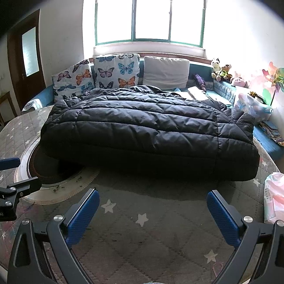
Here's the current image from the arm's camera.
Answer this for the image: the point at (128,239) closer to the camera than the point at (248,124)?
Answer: yes
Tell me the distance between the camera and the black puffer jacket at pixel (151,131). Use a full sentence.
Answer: The z-distance from the camera to the black puffer jacket at pixel (151,131) is 20.7 cm.
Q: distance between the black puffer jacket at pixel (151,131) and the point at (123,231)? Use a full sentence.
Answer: Measured point to point, the black puffer jacket at pixel (151,131) and the point at (123,231) are 15.9 cm apart.
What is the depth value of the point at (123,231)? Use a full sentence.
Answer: Looking through the camera, the point at (123,231) is about 16.4 cm away.
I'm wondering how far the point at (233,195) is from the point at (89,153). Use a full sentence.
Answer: The distance separating the point at (89,153) and the point at (233,195) is roughly 28.0 cm.
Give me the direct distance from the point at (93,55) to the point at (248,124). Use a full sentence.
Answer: The 3D distance between the point at (93,55) and the point at (248,124) comes to 259.8 cm.
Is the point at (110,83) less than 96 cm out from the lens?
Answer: no
